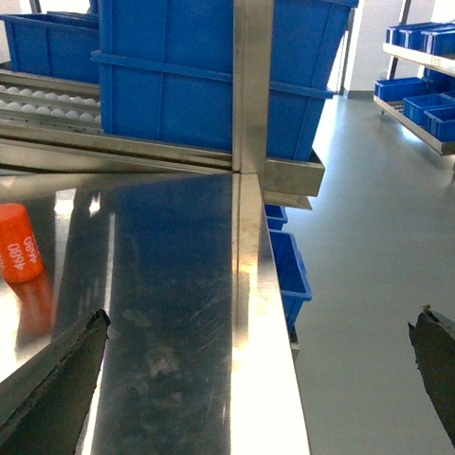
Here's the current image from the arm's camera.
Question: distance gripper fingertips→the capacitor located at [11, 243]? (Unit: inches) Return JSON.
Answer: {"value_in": 15.9}

